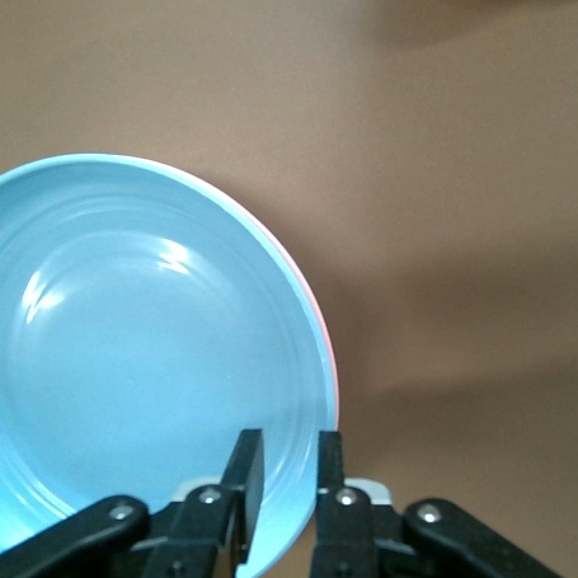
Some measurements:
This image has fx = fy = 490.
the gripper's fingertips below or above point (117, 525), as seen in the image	above
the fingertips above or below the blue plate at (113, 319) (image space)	below
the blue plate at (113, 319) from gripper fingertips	12.3 centimetres
